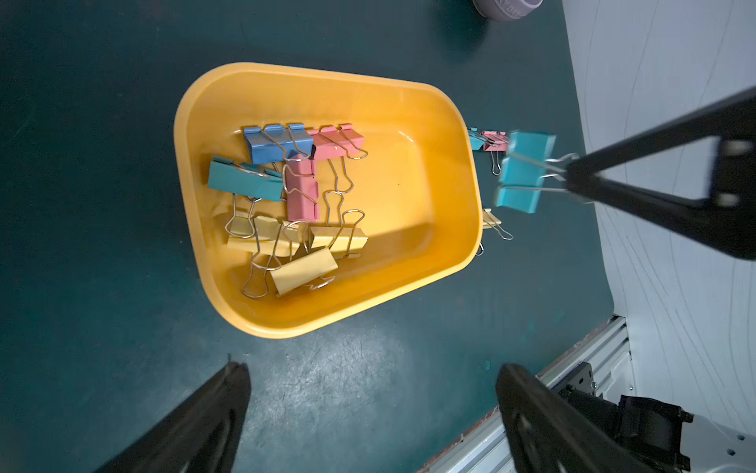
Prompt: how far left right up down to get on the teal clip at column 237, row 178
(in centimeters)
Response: left 9.8 and up 3.3

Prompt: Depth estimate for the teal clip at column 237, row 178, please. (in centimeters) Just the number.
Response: 19.0

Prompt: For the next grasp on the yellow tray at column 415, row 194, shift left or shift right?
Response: right

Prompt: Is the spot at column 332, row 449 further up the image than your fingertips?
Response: no

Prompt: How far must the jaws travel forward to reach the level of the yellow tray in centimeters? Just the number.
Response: 22.1

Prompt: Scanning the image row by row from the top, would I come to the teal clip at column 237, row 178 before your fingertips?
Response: yes

